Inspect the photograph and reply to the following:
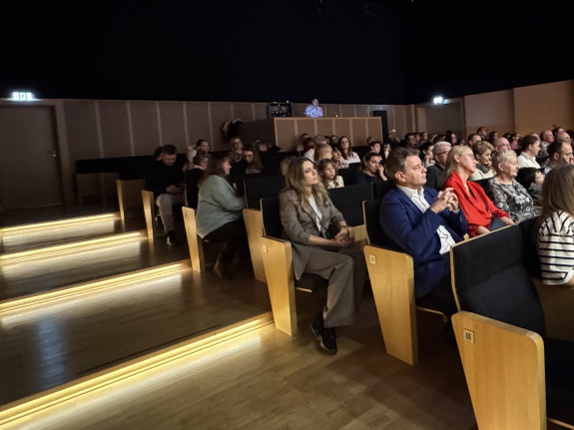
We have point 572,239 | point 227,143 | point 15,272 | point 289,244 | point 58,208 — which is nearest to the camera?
point 572,239

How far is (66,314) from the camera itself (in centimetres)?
376

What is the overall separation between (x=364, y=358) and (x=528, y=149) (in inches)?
145

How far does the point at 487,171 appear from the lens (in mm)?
3882

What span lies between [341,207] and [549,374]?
89.9 inches

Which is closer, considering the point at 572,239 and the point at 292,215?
the point at 572,239

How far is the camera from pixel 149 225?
227 inches

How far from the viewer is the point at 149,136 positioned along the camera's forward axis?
9.77 m

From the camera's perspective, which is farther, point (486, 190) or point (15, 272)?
point (15, 272)

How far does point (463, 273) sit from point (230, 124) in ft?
29.5

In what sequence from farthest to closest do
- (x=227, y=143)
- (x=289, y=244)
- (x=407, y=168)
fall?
(x=227, y=143)
(x=289, y=244)
(x=407, y=168)

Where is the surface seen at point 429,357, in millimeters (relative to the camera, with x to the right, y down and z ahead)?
(871, 850, 2459)

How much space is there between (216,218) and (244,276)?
611 mm

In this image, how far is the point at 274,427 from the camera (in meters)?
2.14

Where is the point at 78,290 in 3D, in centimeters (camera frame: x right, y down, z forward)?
(-172, 61, 410)

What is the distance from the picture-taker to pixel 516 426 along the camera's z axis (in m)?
1.44

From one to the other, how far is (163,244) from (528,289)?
452cm

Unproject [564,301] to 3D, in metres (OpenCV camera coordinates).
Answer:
(1.36, 0.43, 1.84)

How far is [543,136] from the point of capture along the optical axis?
769 centimetres

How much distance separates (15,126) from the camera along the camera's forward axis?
344 inches

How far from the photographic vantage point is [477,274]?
1635 millimetres

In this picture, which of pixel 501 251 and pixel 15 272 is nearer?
pixel 501 251

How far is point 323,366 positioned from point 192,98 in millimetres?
8709
